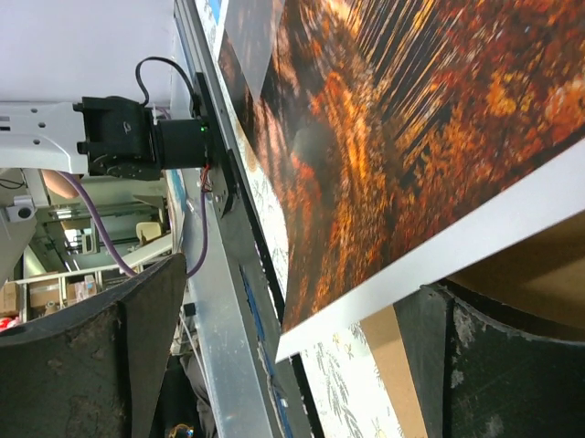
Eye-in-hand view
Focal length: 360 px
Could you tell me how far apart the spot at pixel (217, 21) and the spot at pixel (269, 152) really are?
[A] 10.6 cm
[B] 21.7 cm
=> B
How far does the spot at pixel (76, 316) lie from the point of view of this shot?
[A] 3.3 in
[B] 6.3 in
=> A
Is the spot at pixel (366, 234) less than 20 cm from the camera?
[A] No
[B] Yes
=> B
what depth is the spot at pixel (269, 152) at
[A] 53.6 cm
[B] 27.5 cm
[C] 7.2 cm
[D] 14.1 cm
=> B
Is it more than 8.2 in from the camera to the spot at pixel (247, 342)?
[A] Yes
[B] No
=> A
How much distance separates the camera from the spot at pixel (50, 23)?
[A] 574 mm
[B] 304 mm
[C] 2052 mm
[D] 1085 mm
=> A
